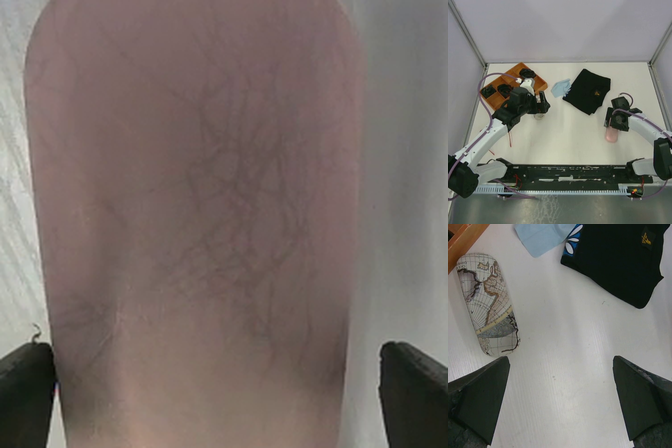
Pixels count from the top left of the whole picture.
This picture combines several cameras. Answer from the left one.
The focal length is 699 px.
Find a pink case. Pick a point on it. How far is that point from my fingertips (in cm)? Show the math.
Where the fingertips would meet: pixel (216, 356), depth ≈ 14.9 cm
Pink case: pixel (190, 277), depth ≈ 12.7 cm
Forward = object depth - fingertip depth = 12.7 - 14.9 = -2.2 cm
Right of the fingertips ≈ -0.4 cm
Down from the fingertips ≈ -1.7 cm
Straight-line distance = √(forward² + right² + down²) = √((-2.2)² + (-0.4)² + (-1.7)²) = 2.8 cm
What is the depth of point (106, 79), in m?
0.114
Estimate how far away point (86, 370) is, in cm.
13.8
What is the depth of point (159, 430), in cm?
14.0
